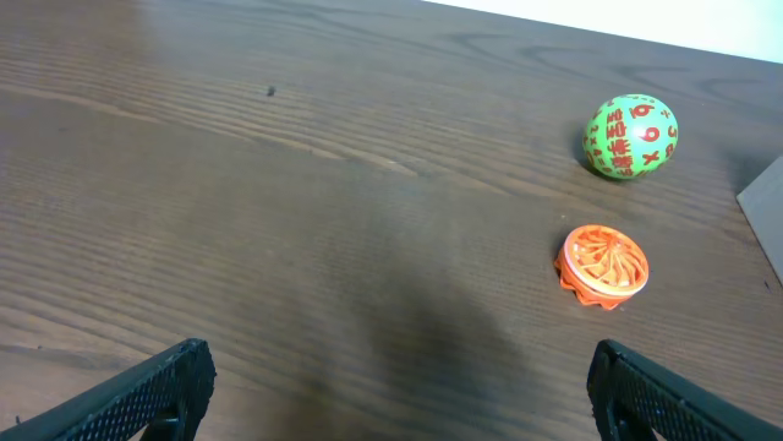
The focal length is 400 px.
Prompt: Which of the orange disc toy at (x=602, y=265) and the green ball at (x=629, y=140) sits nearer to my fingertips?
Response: Nearer: the orange disc toy

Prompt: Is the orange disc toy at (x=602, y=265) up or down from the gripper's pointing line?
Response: Down

